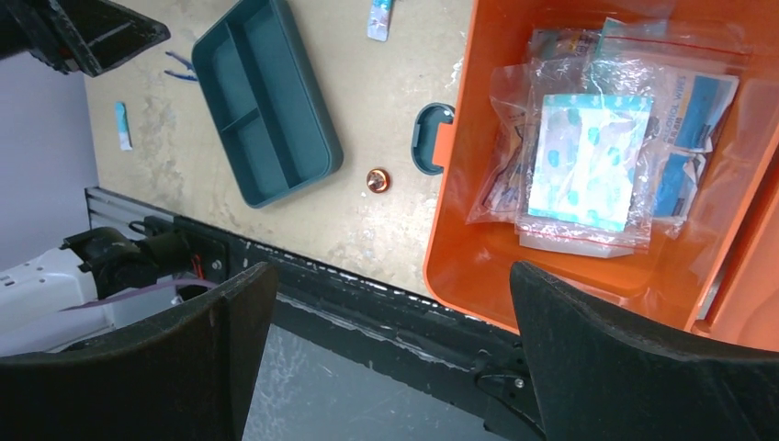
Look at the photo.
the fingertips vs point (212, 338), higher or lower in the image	higher
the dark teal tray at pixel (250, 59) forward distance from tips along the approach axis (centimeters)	36.7
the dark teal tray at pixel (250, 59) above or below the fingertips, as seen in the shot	above
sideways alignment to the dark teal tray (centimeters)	left 17.2
